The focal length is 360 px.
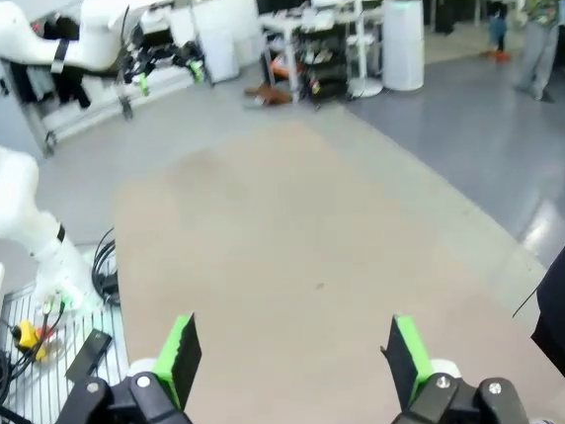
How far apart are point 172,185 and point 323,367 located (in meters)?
0.622

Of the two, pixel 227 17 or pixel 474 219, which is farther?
pixel 227 17

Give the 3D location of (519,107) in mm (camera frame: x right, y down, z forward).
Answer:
(2235, -1001, 2700)

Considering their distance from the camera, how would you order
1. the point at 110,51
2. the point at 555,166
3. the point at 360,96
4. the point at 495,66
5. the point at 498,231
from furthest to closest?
the point at 495,66, the point at 360,96, the point at 555,166, the point at 498,231, the point at 110,51

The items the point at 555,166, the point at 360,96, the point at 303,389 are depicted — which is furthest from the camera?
the point at 360,96

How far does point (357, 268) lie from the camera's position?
608 millimetres

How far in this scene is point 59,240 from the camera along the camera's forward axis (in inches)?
29.03

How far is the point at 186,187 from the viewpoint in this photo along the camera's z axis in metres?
0.884

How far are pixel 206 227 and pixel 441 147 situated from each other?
2.122m

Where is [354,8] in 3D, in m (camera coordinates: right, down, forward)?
(0.667, -1.877, 2.833)

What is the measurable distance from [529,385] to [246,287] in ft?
1.661

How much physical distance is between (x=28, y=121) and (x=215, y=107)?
81.93 inches

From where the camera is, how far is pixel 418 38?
2.691m

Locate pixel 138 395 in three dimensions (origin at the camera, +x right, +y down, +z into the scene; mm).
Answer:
(-41, 53, 86)

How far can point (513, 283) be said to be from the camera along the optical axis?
1.458 m

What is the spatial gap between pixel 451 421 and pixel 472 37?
5.782 m

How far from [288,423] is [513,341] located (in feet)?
1.202

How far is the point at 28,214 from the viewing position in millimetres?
615

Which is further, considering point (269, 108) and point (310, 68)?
point (269, 108)

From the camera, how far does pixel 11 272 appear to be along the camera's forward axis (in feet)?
6.734

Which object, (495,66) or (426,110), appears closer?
(426,110)

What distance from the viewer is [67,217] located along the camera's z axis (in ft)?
7.861

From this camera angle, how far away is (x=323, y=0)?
260.4 cm
